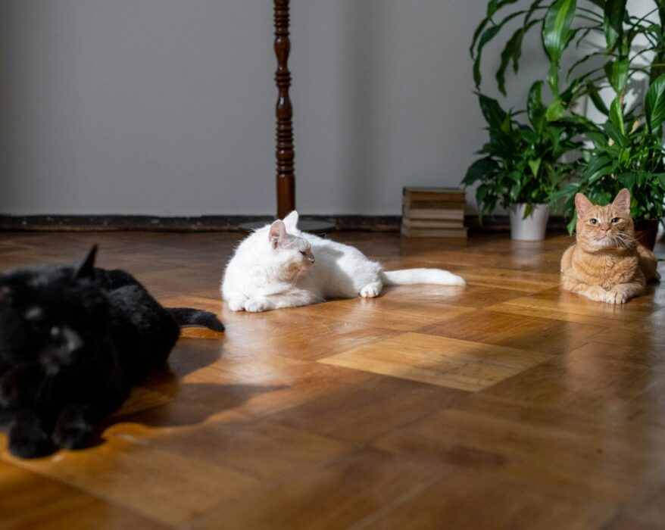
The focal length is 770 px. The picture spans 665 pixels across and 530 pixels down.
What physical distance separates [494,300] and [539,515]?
56.0 inches

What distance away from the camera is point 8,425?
1098 millimetres

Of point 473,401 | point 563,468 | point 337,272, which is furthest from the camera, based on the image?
point 337,272

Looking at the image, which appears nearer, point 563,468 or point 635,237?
point 563,468

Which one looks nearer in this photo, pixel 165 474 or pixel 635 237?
pixel 165 474

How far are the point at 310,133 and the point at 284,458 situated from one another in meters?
3.25

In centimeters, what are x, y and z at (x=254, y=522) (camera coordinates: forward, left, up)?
(88, 9, -29)

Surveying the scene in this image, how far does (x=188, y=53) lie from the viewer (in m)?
4.05

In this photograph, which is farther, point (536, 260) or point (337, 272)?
point (536, 260)

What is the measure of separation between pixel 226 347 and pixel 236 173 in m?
2.56

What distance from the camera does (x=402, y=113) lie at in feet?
13.8

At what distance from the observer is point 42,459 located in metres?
1.06

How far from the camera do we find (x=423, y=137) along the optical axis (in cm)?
422

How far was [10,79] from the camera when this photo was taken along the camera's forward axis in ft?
13.1

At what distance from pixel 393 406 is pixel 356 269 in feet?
3.55

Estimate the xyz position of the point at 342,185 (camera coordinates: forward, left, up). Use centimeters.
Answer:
(423, -6, 44)

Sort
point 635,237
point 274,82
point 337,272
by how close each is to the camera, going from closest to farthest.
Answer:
point 337,272 < point 635,237 < point 274,82

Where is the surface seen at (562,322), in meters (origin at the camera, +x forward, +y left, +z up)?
(2.01, -0.60, -0.15)

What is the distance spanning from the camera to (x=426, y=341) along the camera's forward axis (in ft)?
5.82

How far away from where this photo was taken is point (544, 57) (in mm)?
4172

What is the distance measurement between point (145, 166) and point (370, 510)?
3465mm

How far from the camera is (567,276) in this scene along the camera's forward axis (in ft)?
8.12

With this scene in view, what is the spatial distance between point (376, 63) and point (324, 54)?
11.1 inches
